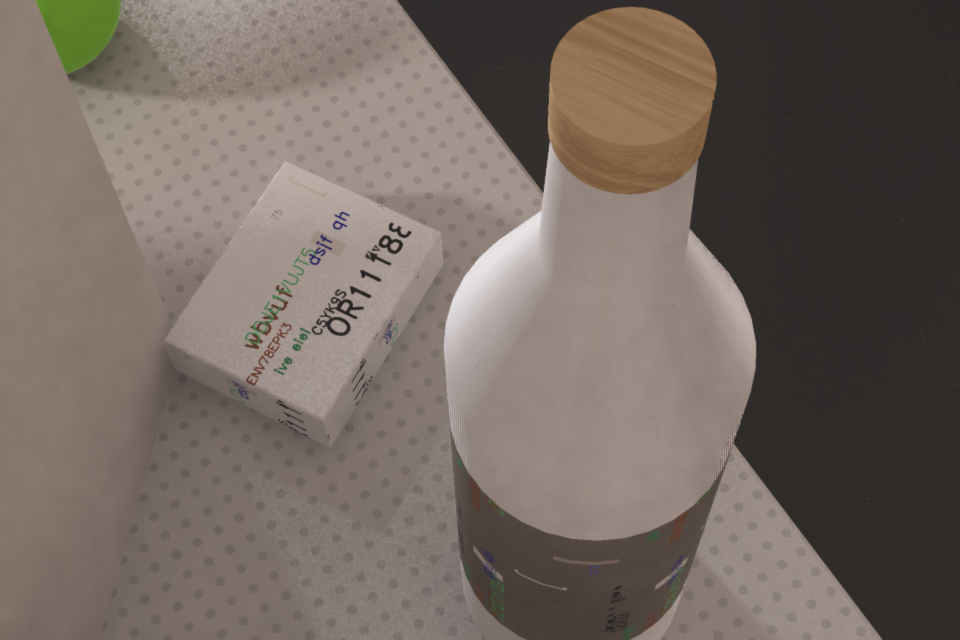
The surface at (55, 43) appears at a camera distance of 62 cm.
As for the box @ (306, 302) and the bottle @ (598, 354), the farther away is the box.
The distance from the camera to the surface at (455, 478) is 46 cm.
